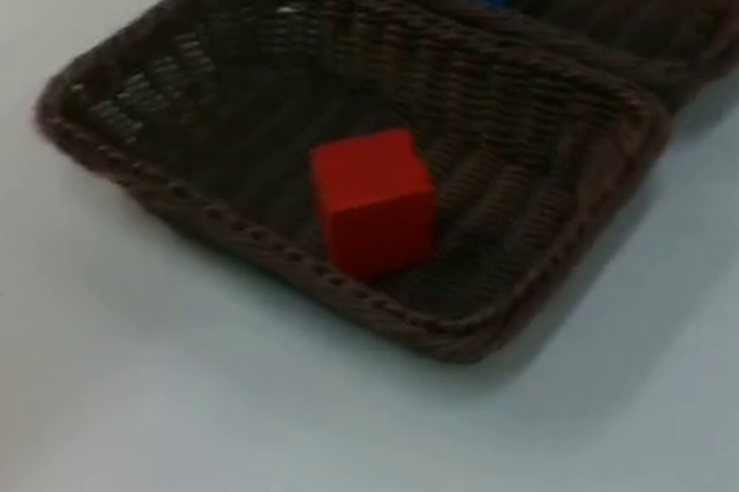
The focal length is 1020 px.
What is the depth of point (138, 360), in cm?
50.0
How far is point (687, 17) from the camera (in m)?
0.64
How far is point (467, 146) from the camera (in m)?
0.57
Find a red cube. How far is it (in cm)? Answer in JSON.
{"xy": [370, 198], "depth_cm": 47.6}
